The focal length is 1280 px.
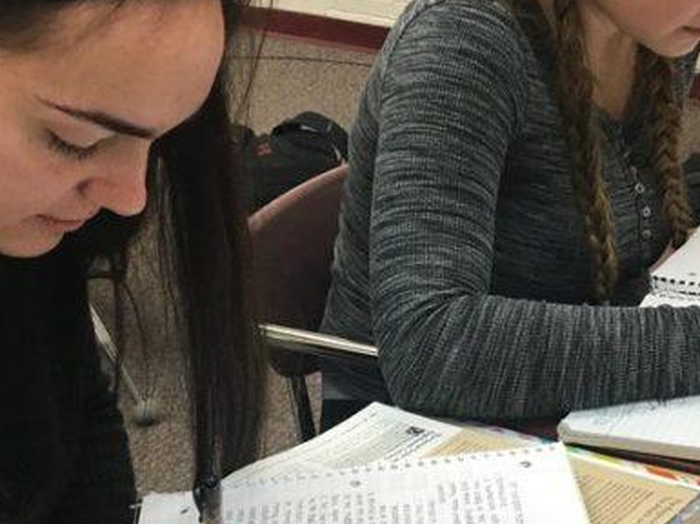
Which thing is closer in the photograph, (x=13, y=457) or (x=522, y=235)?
(x=13, y=457)

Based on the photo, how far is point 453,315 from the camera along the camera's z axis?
3.44 ft

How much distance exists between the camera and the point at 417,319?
106cm

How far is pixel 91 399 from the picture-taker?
3.72ft

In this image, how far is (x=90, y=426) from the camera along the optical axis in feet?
3.69

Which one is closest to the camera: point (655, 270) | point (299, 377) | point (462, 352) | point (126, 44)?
point (126, 44)

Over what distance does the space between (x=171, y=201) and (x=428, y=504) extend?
12.2 inches

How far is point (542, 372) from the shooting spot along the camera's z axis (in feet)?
3.33

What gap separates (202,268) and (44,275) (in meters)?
0.13

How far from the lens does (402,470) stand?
902 millimetres

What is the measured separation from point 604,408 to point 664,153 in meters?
0.45

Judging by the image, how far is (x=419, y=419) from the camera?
1.01 metres

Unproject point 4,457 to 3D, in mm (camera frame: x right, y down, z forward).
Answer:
(-263, 150, 999)

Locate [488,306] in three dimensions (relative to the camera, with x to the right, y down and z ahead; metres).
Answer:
(0.11, 0.04, 1.06)

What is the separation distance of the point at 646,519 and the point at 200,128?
0.43 meters

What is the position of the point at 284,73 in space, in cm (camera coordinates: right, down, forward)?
(-23, -68, 478)

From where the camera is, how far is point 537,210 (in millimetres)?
1269

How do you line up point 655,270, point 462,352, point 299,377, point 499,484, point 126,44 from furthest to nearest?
point 299,377 > point 655,270 > point 462,352 > point 499,484 > point 126,44

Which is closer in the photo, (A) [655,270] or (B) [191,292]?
(B) [191,292]

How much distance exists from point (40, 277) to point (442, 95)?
374mm

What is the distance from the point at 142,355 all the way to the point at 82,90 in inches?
17.1

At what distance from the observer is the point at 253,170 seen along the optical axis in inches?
87.0

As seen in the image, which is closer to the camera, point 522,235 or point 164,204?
point 164,204
